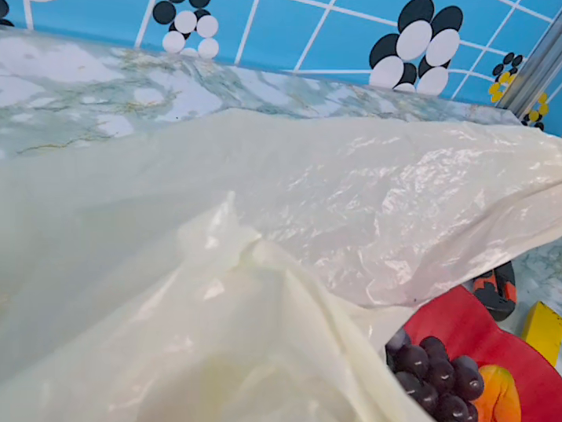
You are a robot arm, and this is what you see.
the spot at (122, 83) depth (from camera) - 488 mm.
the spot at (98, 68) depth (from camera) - 491 mm.
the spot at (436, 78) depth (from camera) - 782 mm.
